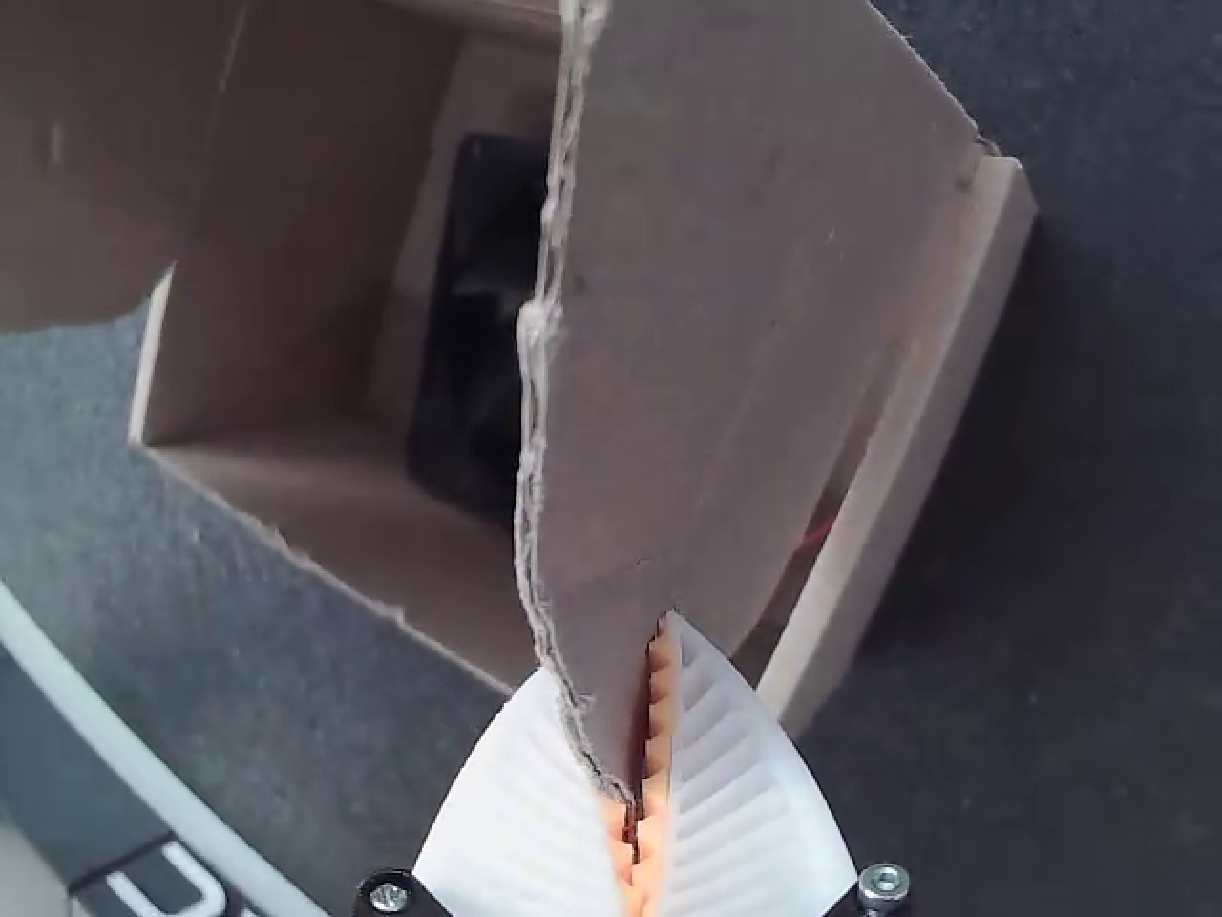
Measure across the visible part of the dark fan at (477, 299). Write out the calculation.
Actual size ~ 9.8 cm
Opposite edges: (457, 505), (494, 137)
Apparent size = sqrt((494 - 457)**2 + (505 - 137)**2) = 370 px
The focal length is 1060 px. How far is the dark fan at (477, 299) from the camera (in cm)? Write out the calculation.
Depth = focal length * actual size / apparent size = 1060 * 9.8 / 370 = 28.1 cm
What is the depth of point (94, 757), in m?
0.437
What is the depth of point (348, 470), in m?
0.275
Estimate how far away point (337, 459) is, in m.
0.279
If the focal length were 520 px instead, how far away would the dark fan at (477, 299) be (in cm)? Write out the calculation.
Depth = focal length * actual size / apparent size = 520 * 9.8 / 370 = 13.8 cm
